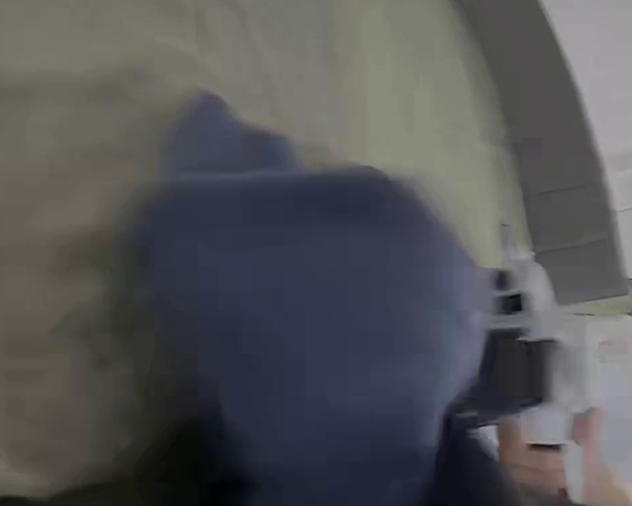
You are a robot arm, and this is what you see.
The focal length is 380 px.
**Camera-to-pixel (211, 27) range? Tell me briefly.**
Looks like 12 centimeters.

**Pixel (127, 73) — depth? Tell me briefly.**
Close to 9 centimeters.

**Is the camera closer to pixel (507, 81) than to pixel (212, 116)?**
Nope.

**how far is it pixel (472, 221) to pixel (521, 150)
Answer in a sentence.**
My estimate is 66 centimeters.

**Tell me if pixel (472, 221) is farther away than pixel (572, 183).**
Nope.

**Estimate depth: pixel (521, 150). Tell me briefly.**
Roughly 97 centimeters from the viewpoint.

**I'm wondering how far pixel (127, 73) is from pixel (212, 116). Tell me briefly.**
3 centimeters

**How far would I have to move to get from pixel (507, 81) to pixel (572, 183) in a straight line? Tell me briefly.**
Straight line: 37 centimeters.

